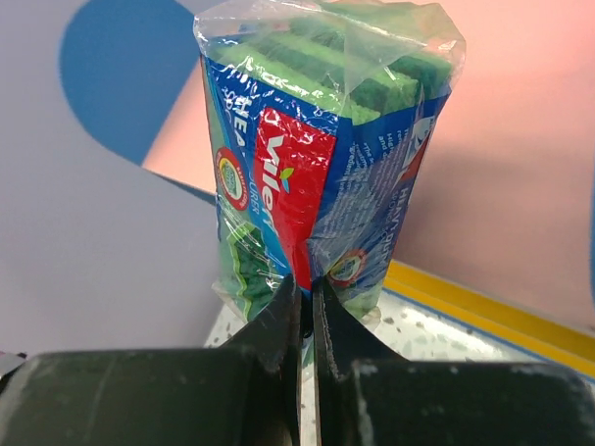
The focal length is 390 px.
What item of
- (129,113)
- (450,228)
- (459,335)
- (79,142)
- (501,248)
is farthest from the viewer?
(79,142)

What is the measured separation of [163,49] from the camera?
47.4 centimetres

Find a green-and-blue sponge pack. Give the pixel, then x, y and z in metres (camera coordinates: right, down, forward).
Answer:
(323, 159), at (0.007, -0.017, 0.102)

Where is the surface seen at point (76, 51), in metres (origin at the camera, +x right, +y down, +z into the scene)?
(-0.236, -0.183, 0.422)

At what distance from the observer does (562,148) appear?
0.160m

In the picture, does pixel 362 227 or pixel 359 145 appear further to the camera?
pixel 362 227

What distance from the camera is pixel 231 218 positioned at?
0.147 meters

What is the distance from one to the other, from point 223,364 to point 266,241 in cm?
10.5

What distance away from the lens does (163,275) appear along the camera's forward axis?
2.837ft

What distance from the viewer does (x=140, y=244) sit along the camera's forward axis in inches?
32.25

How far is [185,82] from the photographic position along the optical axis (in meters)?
0.498

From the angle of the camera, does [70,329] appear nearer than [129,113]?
No

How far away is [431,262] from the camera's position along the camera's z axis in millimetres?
184

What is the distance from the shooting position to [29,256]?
704 mm

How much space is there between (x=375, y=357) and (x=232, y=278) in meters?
0.139

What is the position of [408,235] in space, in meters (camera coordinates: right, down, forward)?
(0.058, 0.007, 0.199)

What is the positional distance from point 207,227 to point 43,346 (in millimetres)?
394

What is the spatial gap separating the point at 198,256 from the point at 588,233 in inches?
33.11
